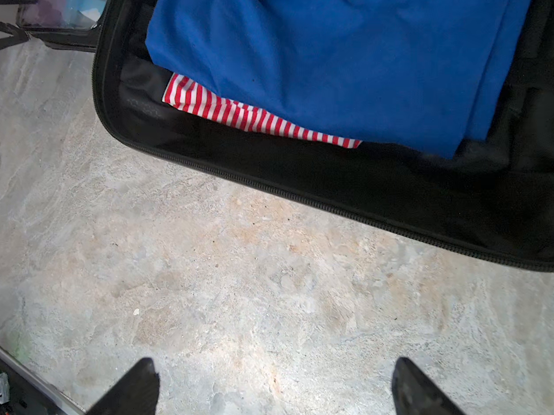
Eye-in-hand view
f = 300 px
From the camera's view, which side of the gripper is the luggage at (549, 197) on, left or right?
right

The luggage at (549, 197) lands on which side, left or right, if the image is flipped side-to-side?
left

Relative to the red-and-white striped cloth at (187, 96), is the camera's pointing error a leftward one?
no

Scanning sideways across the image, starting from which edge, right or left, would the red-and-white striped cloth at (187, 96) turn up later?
right

